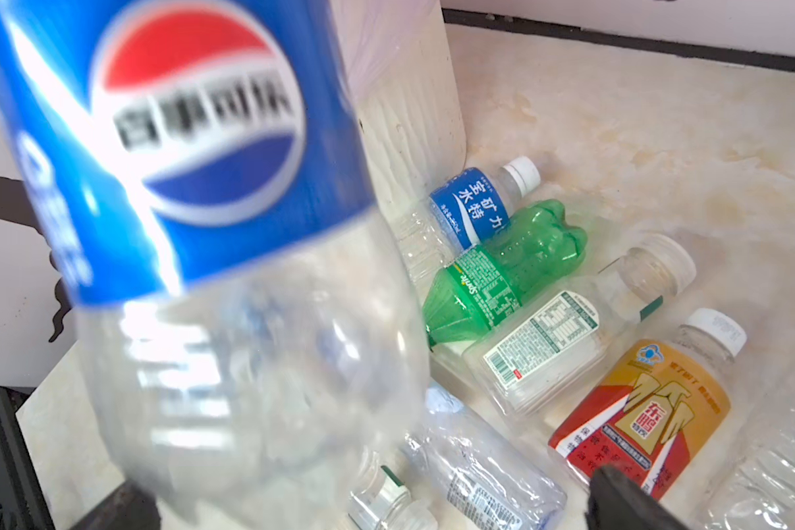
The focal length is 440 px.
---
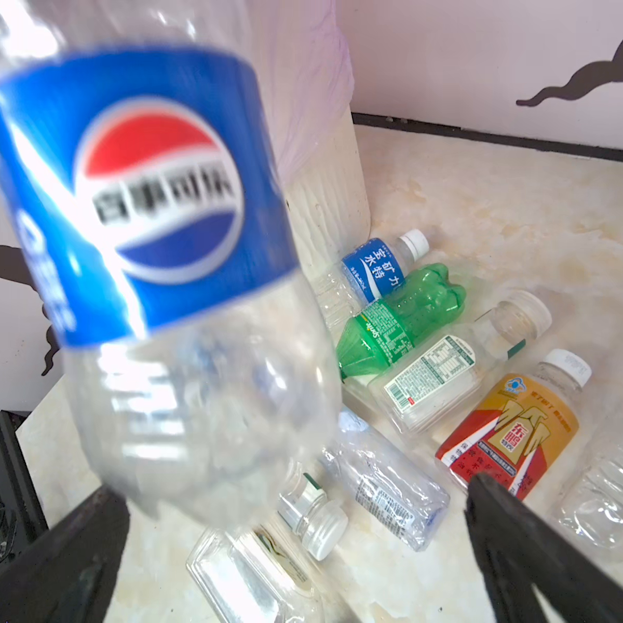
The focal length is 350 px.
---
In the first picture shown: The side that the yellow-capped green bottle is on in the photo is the right.
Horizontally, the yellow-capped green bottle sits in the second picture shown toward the right.
